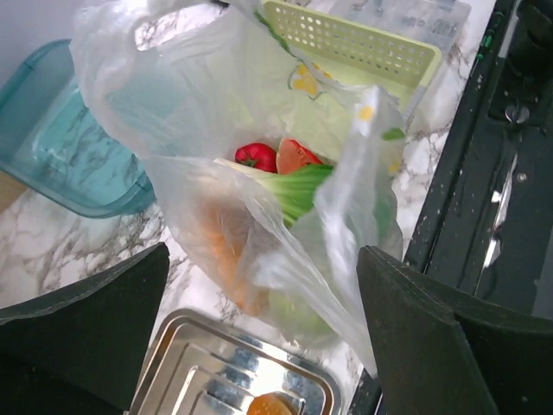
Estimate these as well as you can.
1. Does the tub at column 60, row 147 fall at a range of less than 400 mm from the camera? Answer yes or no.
No.
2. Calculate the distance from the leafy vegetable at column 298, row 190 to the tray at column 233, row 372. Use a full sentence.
Taking depth into account, the leafy vegetable at column 298, row 190 and the tray at column 233, row 372 are 253 mm apart.
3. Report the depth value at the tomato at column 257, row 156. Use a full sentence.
Relative to the camera, the tomato at column 257, row 156 sits at a depth of 442 mm.
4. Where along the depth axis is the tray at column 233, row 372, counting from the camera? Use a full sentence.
The tray at column 233, row 372 lies at roughly 439 mm from the camera.
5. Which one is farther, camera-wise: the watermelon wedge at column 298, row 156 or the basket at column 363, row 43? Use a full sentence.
Given the watermelon wedge at column 298, row 156 and the basket at column 363, row 43, the farther one from the lens is the basket.
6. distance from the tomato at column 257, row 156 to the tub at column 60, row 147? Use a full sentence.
Measured in 3D, the distance from the tomato at column 257, row 156 to the tub at column 60, row 147 is 420 mm.
